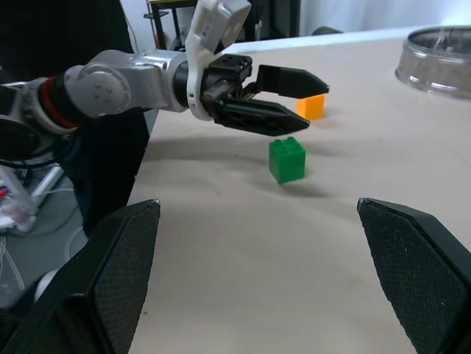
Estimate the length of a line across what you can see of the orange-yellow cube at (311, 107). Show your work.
Physical size ~ 4.0 cm
Opposite edges: (296, 107), (324, 107)
Size in pixels = 324 - 296 = 28 px
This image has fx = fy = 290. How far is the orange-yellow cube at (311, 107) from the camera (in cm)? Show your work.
Distance = focal length * physical size / size in pixels = 290 * 4.0 / 28 = 41.4 cm
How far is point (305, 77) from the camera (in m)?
0.296
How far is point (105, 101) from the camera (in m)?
0.295
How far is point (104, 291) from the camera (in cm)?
6.1
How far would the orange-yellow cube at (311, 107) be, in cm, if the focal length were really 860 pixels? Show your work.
Distance = focal length * physical size / size in pixels = 860 * 4.0 / 28 = 122.9 cm
